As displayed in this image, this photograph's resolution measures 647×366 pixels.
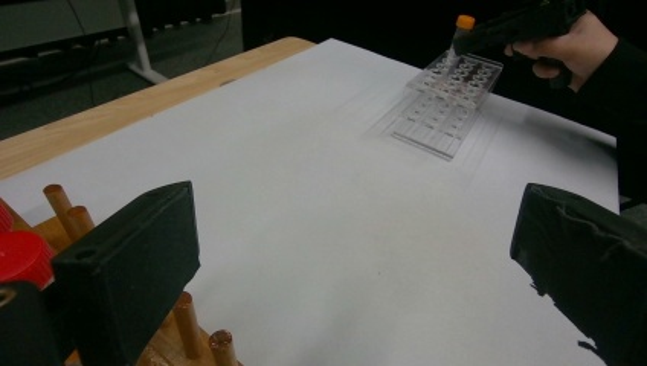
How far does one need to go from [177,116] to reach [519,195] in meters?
0.404

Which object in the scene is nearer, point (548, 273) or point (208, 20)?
point (548, 273)

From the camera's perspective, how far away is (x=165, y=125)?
0.382 metres

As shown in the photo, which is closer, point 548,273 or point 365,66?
point 548,273

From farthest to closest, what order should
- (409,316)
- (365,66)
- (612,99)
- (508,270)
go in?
(365,66)
(612,99)
(508,270)
(409,316)

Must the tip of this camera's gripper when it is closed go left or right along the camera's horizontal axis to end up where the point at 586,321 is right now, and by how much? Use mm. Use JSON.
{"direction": "right", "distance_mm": 43}

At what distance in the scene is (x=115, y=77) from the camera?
1.630m

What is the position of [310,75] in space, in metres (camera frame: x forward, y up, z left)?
(0.524, 0.171, 0.018)

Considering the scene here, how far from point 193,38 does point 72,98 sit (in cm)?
89.4

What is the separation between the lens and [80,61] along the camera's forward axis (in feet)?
5.616

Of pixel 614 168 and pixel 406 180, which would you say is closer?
pixel 406 180

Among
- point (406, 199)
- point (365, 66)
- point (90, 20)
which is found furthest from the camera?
point (90, 20)

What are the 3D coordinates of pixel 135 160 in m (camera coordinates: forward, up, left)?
(0.332, 0.022, 0.189)

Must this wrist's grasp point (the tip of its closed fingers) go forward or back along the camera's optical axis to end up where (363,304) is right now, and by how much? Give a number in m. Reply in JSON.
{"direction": "forward", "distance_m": 0.132}

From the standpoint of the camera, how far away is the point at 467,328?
24.0cm

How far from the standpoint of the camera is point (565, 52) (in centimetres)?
38.3

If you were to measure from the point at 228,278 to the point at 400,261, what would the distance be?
140mm

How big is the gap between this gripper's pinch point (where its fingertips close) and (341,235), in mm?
183

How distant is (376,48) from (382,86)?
728mm

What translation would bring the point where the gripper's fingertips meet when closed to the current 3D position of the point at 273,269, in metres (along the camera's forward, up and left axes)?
(0.146, -0.061, 0.048)

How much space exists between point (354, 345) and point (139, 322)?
7.32 inches

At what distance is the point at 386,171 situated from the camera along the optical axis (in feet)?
1.197

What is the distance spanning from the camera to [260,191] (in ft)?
1.050

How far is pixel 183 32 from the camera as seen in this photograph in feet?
7.106

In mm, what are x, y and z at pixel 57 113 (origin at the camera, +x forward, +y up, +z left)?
(1374, 291, 1110)

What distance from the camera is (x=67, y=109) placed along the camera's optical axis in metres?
1.406

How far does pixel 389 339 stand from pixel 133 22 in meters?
1.764
